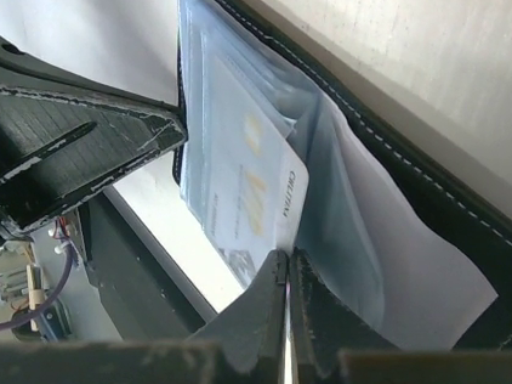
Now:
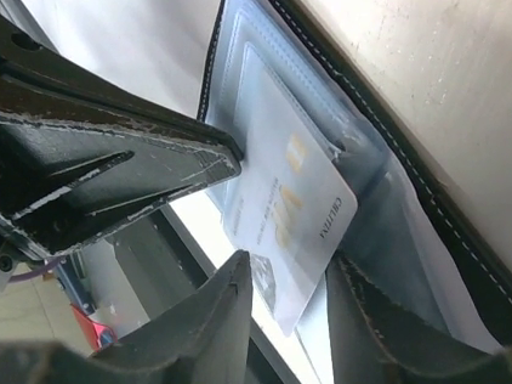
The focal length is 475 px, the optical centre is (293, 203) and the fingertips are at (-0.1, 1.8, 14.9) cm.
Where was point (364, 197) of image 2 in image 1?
[308, 156]
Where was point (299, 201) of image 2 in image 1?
[262, 183]
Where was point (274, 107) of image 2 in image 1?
[230, 91]
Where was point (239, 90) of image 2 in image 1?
[203, 83]
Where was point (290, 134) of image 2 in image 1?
[244, 114]
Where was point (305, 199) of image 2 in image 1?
[266, 180]
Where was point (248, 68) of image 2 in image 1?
[207, 57]
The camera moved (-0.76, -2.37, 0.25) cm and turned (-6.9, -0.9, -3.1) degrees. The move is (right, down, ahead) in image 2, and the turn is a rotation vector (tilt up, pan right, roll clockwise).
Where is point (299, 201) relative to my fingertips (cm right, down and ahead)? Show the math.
Same point in image 1: (262, 183)
Lens distortion: small
Corrected for the turn = (262, 183) rotated by (6.9, 0.9, 3.1) degrees = (272, 124)
Parallax in y = 124 - 201 = -77 px
Pixels from centre = 124 - 203 = -79 px
Depth = (focal length * move down - pixels from centre * move ahead) / parallax = (475 * (-2.37) - (-79) * 0.25) / (-77) = (-1125.75 - (-19.75)) / (-77) = -1106 / (-77) = 14.4 cm
Right of the camera = (x - centre x) * depth / focal length = (299 - 293) * 14.4 / 475 = 0.2 cm
Down from the camera = (y - centre y) * depth / focal length = (201 - 203) * 14.4 / 475 = -0.1 cm
Offset = (right, down, depth) - fingertips = (0.2, -0.1, 14.4) - (-0.1, 1.8, 14.9) = (0.3, -1.9, -0.5) cm
Would closing now pinch that exact spot? maybe
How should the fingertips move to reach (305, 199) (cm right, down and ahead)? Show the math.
Same point in image 1: (266, 180)
Lens distortion: small
Corrected for the turn = (266, 180) rotated by (6.9, 0.9, 3.1) degrees = (276, 121)
Parallax in y = 121 - 199 = -78 px
Pixels from centre = 121 - 203 = -82 px
Depth = (focal length * move down - pixels from centre * move ahead) / parallax = (475 * (-2.37) - (-82) * 0.25) / (-78) = (-1125.75 - (-20.5)) / (-78) = -1105.25 / (-78) = 14.2 cm
Right of the camera = (x - centre x) * depth / focal length = (305 - 293) * 14.2 / 475 = 0.4 cm
Down from the camera = (y - centre y) * depth / focal length = (199 - 203) * 14.2 / 475 = -0.1 cm
Offset = (right, down, depth) - fingertips = (0.4, -0.1, 14.2) - (-0.1, 1.8, 14.9) = (0.5, -1.9, -0.7) cm
Would closing now pinch that exact spot? maybe
